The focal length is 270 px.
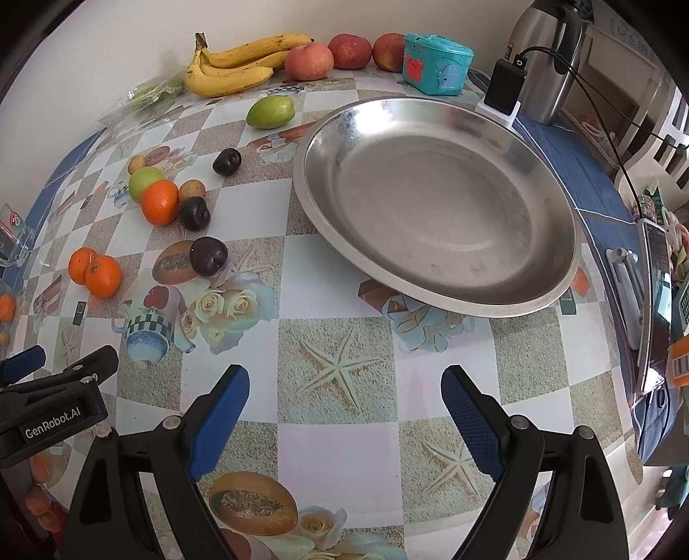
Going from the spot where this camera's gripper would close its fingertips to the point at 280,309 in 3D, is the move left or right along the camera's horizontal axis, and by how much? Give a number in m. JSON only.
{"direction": "left", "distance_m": 0.039}

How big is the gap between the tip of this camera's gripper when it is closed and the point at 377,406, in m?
0.029

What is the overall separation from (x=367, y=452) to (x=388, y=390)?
36 mm

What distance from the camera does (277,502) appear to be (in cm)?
10.9

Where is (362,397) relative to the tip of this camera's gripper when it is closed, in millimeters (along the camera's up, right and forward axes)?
(-18, 9, 7)

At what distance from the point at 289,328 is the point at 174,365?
83mm

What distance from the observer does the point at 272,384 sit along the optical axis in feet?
0.457

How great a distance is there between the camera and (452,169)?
206 mm

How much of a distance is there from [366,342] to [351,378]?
2.2 cm

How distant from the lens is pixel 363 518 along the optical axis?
106 mm

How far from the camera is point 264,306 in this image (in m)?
0.157

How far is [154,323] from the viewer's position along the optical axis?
5.98 inches

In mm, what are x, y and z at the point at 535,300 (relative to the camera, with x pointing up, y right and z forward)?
(-3, 108, 120)

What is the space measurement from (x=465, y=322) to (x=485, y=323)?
0.049 feet

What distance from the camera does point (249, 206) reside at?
0.191 meters

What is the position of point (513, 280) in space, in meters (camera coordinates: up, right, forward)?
(0.011, 0.121, 0.159)

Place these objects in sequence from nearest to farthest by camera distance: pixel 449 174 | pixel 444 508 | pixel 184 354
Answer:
pixel 444 508
pixel 184 354
pixel 449 174

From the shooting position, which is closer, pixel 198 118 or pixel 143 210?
pixel 143 210

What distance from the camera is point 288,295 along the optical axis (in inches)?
6.31

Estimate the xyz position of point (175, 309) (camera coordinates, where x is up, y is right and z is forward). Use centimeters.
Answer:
(-0.9, -11.6, 15.7)

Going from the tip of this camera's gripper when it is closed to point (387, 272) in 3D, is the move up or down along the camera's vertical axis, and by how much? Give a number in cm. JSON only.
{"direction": "up", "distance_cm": 4.8}

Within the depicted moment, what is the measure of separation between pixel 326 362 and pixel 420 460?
7.7 centimetres

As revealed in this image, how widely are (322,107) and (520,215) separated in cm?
24.1

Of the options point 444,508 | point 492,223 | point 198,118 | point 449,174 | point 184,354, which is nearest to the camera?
point 444,508

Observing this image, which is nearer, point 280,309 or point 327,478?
point 327,478

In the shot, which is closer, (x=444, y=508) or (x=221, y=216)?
(x=444, y=508)

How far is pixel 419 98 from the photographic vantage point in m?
0.206
